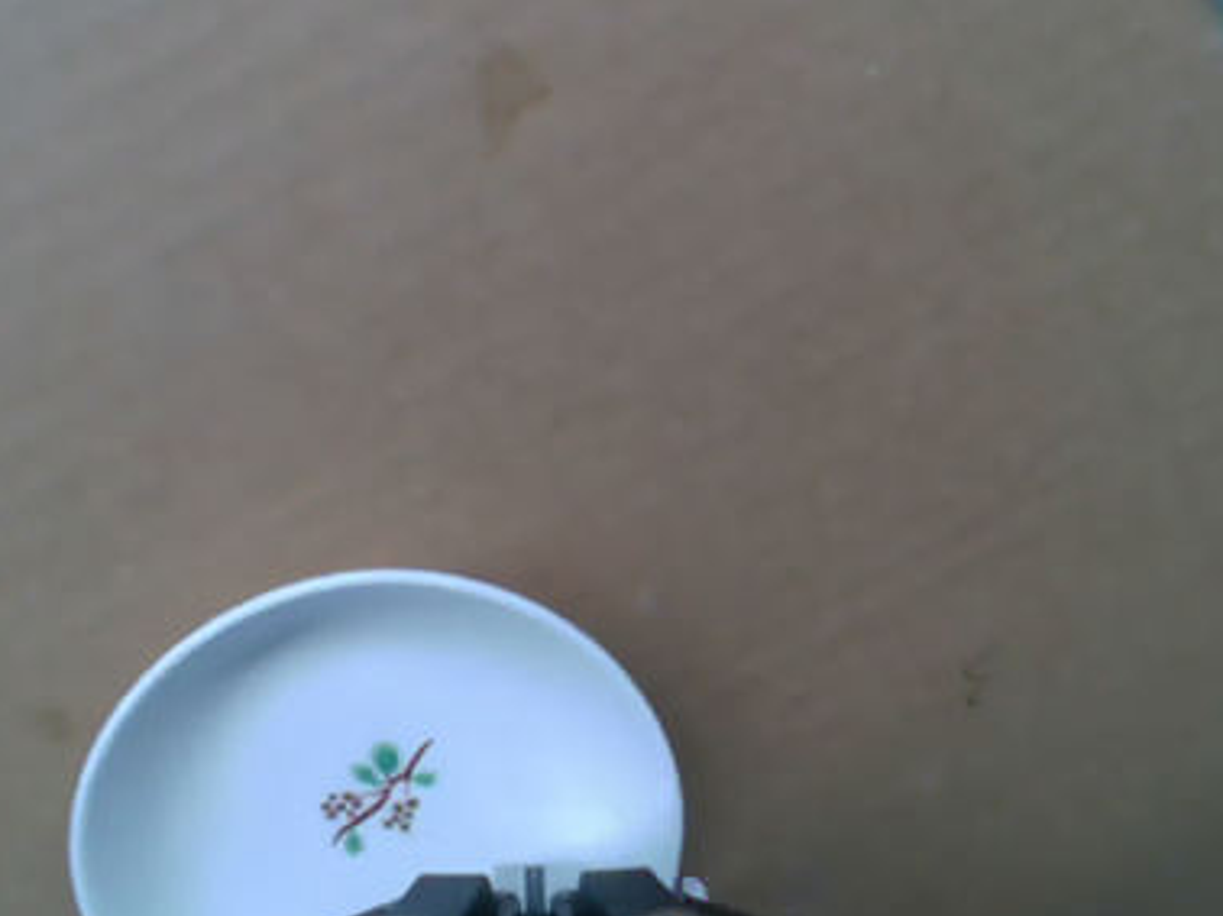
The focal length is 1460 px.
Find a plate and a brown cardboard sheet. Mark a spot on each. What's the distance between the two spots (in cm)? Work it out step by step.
Plate: pixel (383, 733), depth ≈ 23.6 cm
Brown cardboard sheet: pixel (677, 273), depth ≈ 23.5 cm
Difference in the image plane ≈ 8.8 cm
Depth difference = 23.6 − 23.5 = 0.1 cm
Total distance = √(difference in the image plane² + depth difference²) = √(8.8² + 0.1²) = 8.8 cm
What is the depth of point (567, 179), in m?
0.227
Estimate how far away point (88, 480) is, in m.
0.238
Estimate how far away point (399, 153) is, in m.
0.223
